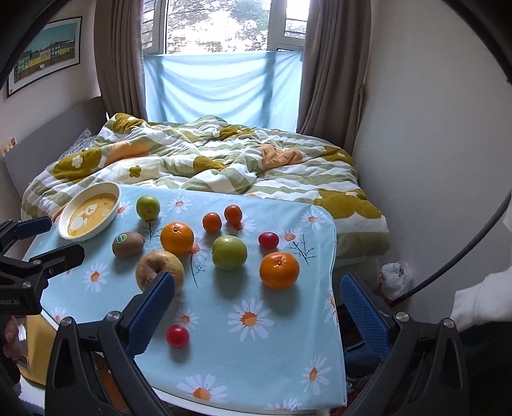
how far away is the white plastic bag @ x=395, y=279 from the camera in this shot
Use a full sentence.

Seen from the camera, the white plastic bag @ x=395, y=279 lies at a depth of 56.9 centimeters.

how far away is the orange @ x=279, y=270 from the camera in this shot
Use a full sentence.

Seen from the camera, the orange @ x=279, y=270 lies at a depth of 26.2 centimeters.

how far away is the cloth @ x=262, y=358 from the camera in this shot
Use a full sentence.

Seen from the camera, the cloth @ x=262, y=358 lies at a depth of 20.7 centimeters.

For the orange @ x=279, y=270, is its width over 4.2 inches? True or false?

False

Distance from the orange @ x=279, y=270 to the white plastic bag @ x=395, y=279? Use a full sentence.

The white plastic bag @ x=395, y=279 and the orange @ x=279, y=270 sit about 59.3 centimeters from each other.

